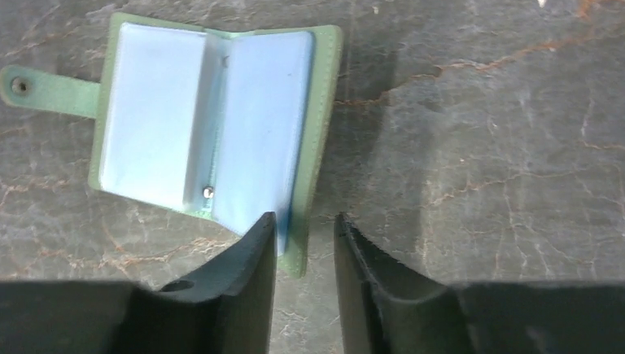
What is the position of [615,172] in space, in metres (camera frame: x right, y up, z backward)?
(0.135, 0.002, -0.157)

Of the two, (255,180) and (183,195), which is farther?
(183,195)

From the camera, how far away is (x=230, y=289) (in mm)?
71

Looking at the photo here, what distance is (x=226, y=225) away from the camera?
186 millimetres

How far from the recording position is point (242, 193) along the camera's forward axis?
0.563 ft

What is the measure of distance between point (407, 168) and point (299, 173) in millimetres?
60

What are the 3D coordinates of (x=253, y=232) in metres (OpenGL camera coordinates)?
(-0.020, -0.018, -0.116)

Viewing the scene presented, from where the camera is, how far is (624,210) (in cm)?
15.7

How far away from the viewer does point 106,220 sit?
219 mm

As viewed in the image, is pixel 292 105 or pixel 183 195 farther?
pixel 183 195

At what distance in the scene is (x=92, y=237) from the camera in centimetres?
22.3

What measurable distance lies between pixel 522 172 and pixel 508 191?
11 millimetres

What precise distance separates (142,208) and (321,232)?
112 millimetres

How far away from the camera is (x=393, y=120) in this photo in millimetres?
175

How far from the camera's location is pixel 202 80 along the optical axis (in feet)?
0.59

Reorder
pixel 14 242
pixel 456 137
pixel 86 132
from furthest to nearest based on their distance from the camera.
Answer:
pixel 14 242 → pixel 86 132 → pixel 456 137

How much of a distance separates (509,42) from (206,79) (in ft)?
0.48

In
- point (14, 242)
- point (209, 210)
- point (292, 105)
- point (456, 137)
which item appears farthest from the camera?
point (14, 242)

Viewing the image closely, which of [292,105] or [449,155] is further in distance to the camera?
[449,155]

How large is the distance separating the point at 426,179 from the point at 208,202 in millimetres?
116

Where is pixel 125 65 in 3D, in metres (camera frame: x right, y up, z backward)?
(-0.103, 0.062, -0.193)

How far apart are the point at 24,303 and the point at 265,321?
79mm

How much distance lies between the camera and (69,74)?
21.5 centimetres
